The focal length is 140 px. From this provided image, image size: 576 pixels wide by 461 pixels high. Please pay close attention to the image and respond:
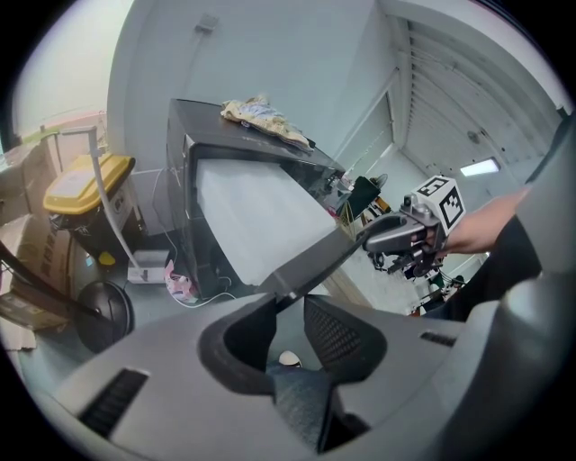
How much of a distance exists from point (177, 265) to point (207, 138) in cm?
88.5

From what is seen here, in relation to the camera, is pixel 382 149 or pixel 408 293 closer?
pixel 408 293

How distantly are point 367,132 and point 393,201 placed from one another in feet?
10.09

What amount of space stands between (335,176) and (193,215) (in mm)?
474

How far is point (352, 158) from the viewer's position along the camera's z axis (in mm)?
2790

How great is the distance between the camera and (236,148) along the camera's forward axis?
180 millimetres

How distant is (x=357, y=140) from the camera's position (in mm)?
2201

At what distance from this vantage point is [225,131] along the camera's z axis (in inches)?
8.26

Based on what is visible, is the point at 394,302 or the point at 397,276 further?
the point at 397,276

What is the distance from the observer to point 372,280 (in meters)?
2.12

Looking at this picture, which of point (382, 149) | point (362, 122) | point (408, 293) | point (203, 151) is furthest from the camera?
point (382, 149)

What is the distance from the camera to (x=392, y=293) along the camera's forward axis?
220.4 cm

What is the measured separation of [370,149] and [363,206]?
181.6 centimetres

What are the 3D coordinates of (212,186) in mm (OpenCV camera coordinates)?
(-102, -57, 166)

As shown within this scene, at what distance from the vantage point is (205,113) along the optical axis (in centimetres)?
24.7

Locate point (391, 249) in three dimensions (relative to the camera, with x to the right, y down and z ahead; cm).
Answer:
(17.3, 3.5, 19.4)

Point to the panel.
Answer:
[333, 256]

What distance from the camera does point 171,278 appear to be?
0.51 meters
